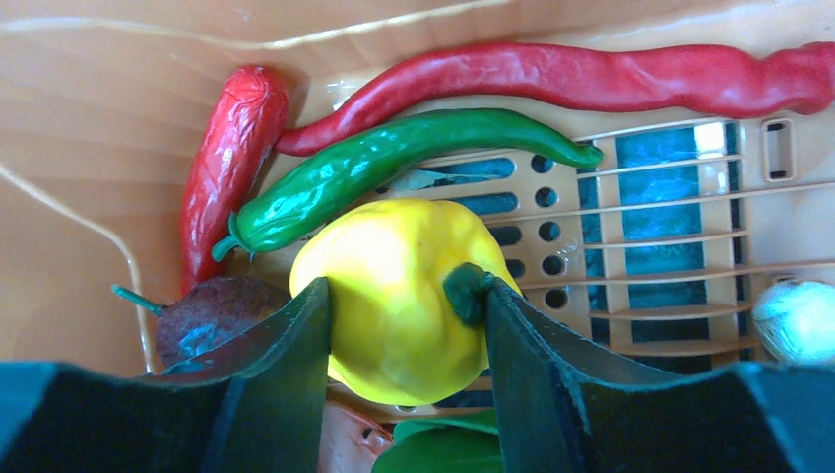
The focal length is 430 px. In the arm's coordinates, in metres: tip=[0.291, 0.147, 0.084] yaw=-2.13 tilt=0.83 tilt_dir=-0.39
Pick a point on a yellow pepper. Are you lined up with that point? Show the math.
Yellow pepper: at (387, 251)
Spot straight below the gripper: (410, 285)
Error right in the picture ≈ -0.002 m
Error up in the picture ≈ 0.014 m
Picture right, in the arm's axes = (cos(yaw), sin(yaw)) = (cos(-2.13), sin(-2.13)) = (-0.531, -0.848)
Picture up, in the arm's axes = (-sin(yaw), cos(yaw)) = (0.848, -0.531)
Move = error right × picture right + error up × picture up = -0.002 × (-0.531, -0.848) + 0.014 × (0.848, -0.531) = (0.013, -0.006) m
New position = tip + move = (0.291, 0.147) + (0.013, -0.006) = (0.304, 0.141) m
Distance to move = √(0.013² + (-0.006)²) = 0.014 m
Lined up (within 0.02 m)? 0.014 < 0.02, so yes
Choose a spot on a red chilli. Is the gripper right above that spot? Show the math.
Red chilli: at (247, 118)
Spot straight below the gripper: (410, 285)
Error right in the picture ≈ -0.072 m
Error up in the picture ≈ 0.064 m
Picture right, in the arm's axes = (cos(yaw), sin(yaw)) = (cos(-2.13), sin(-2.13)) = (-0.531, -0.848)
Picture up, in the arm's axes = (-sin(yaw), cos(yaw)) = (0.848, -0.531)
Move = error right × picture right + error up × picture up = -0.072 × (-0.531, -0.848) + 0.064 × (0.848, -0.531) = (0.093, 0.027) m
New position = tip + move = (0.291, 0.147) + (0.093, 0.027) = (0.384, 0.174) m
Distance to move = √(0.093² + 0.027²) = 0.097 m
Lined up (within 0.02 m)? 0.097 ≥ 0.02, so no
